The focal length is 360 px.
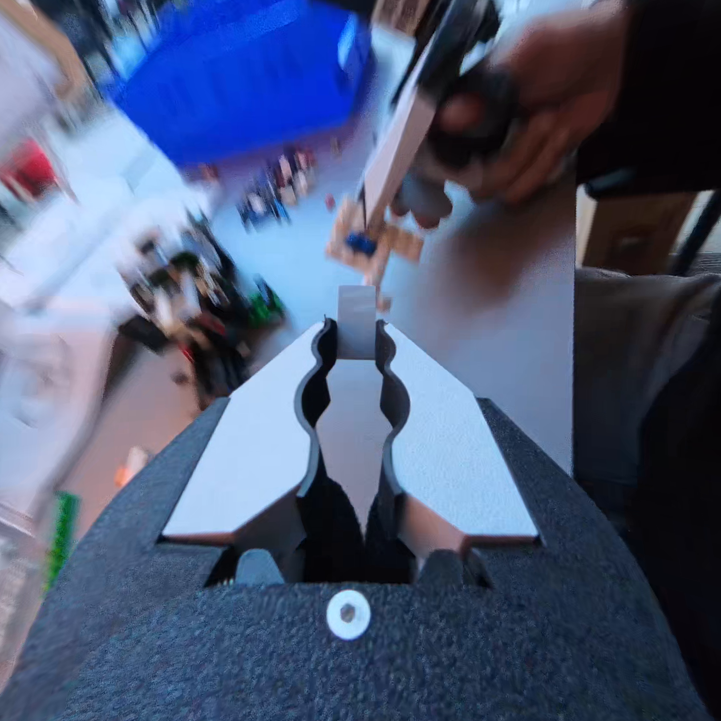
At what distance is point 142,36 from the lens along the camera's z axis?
2413 millimetres

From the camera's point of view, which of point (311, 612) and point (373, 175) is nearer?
point (311, 612)

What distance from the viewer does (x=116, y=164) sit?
1.959 ft

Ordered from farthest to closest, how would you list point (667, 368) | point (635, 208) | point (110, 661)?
point (635, 208)
point (667, 368)
point (110, 661)

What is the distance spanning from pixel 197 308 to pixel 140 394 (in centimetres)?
11.0

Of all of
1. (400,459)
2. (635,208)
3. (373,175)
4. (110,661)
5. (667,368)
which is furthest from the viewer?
(635,208)

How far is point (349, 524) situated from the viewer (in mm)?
188

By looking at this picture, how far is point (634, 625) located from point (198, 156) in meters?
0.587

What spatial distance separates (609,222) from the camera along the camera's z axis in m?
0.804

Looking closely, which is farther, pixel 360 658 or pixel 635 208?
pixel 635 208

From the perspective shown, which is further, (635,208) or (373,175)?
(635,208)

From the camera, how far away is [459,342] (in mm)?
222

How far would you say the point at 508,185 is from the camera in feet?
0.784

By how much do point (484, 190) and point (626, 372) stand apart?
0.659 ft

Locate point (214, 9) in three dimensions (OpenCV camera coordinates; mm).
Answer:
(-200, -479, 495)

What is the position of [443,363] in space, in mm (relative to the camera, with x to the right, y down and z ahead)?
(50, 2, 219)

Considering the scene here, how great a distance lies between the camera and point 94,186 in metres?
0.568

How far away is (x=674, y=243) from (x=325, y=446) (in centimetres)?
100.5

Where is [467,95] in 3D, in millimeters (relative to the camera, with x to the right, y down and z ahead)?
(53, -132, 181)

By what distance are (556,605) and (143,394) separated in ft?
1.059

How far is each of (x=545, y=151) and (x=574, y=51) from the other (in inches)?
1.88

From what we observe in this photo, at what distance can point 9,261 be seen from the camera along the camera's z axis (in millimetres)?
513

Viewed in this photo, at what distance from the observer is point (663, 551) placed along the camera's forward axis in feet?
0.711
